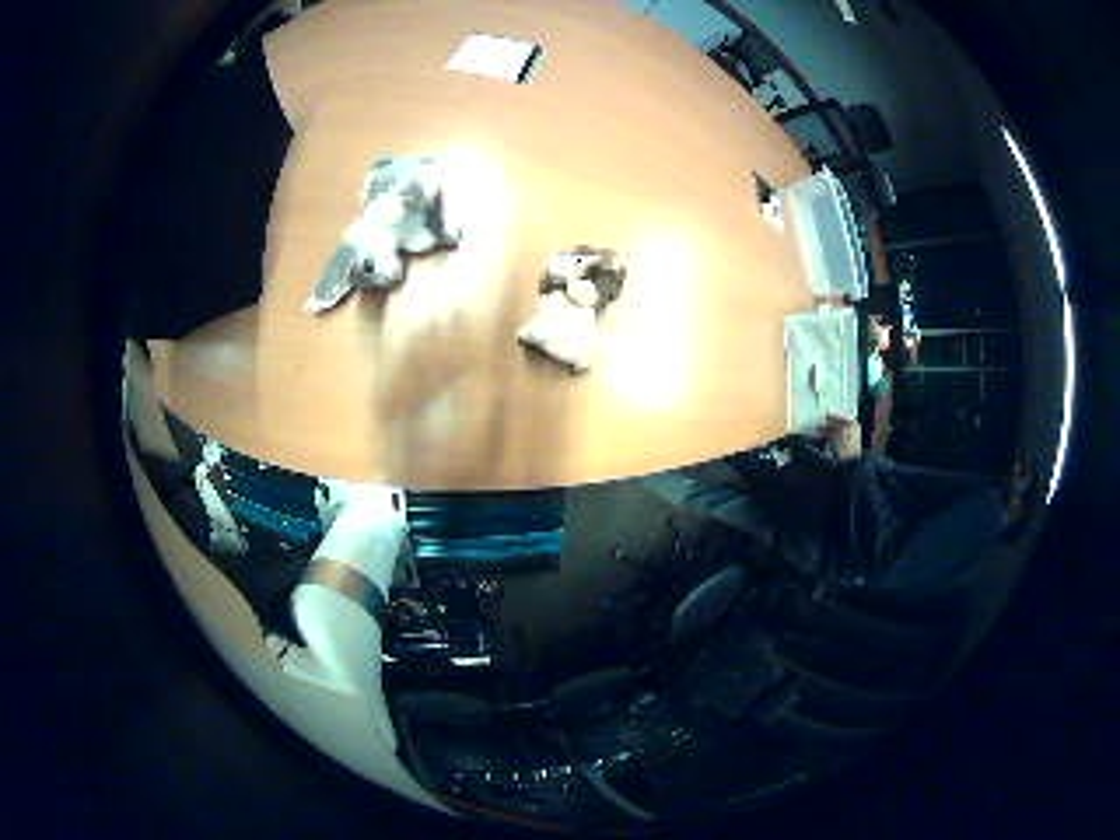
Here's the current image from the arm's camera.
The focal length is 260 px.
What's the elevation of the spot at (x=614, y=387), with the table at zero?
0.0 cm.
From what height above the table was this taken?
32.5 cm.
